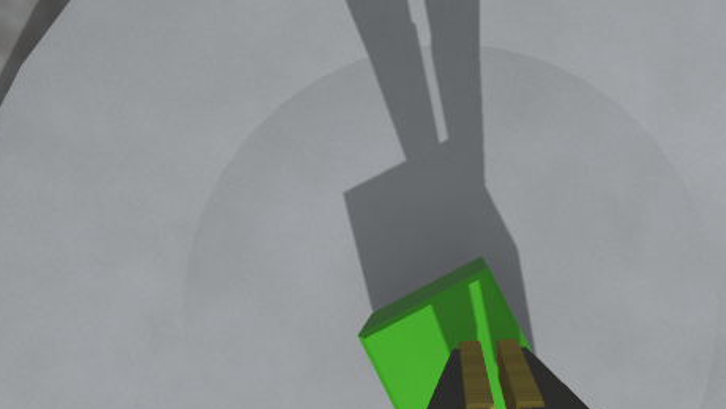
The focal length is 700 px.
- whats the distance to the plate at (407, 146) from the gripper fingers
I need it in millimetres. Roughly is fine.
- 69 mm
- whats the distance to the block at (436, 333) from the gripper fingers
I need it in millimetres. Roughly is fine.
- 14 mm
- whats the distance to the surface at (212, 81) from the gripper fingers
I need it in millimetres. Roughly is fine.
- 110 mm
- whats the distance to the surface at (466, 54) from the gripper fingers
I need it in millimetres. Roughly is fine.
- 89 mm
